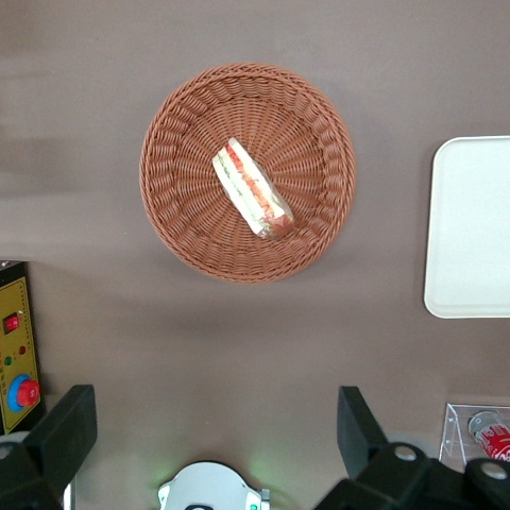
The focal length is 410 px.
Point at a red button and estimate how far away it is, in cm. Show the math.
Pixel: (29, 390)
Edge pixels: (28, 379), (28, 406)
Apparent size = 406 - 379 = 27 px
True size ≈ 4.3 cm
Distance = focal length · true size / apparent size = 410 · 4.3 / 27 = 65.3 cm
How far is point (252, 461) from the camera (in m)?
0.733
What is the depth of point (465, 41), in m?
0.540
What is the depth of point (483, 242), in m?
0.600
